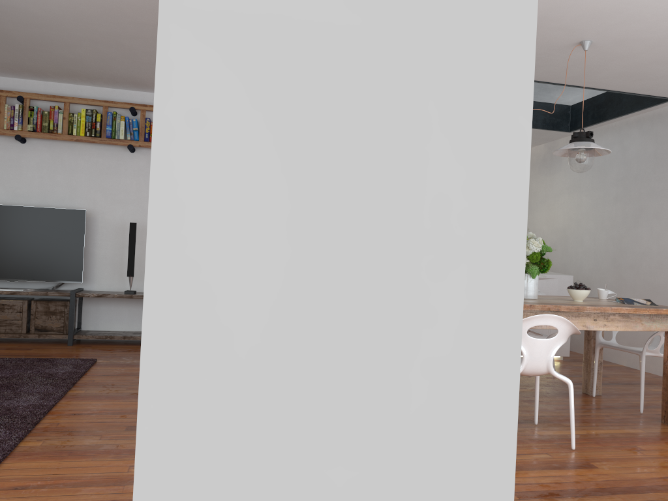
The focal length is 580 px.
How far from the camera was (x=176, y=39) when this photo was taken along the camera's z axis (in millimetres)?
1099

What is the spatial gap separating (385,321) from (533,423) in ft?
8.98

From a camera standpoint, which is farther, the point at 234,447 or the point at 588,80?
the point at 588,80

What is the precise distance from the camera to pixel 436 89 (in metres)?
1.21

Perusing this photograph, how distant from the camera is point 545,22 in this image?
3679 millimetres

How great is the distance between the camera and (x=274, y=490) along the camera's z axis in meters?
1.14

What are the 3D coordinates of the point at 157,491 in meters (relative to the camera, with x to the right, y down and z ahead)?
(-0.33, 0.46, 1.09)

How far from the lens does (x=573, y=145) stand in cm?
384

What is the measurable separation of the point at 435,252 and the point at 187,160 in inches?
21.1

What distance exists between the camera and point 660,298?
5.37 metres

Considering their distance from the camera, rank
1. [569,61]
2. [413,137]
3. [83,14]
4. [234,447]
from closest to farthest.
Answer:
[234,447], [413,137], [83,14], [569,61]

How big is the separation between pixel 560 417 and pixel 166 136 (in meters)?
3.39

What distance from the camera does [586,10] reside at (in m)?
3.48

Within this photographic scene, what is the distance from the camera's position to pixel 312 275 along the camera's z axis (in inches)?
45.6

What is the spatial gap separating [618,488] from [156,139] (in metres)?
2.49

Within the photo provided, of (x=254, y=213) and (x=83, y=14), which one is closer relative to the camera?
(x=254, y=213)

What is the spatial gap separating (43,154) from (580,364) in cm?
565

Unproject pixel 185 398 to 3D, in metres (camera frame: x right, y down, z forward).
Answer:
(-0.28, 0.28, 1.10)

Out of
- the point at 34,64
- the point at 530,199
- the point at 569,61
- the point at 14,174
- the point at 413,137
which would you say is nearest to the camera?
the point at 413,137

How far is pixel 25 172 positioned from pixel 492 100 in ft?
18.0

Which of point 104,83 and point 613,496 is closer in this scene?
point 613,496

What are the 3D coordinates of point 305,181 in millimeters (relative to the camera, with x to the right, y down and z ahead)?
(-57, -139, 1154)

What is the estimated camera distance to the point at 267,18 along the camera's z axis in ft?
3.72
